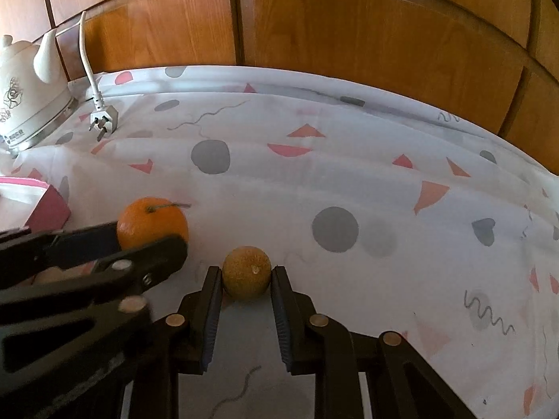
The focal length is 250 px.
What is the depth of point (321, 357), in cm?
6.2
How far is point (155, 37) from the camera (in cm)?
26.5
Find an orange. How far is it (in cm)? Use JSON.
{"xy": [151, 222], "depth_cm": 11.8}
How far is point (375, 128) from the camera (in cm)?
20.3
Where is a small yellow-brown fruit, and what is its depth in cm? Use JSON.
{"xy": [247, 272], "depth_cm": 10.7}
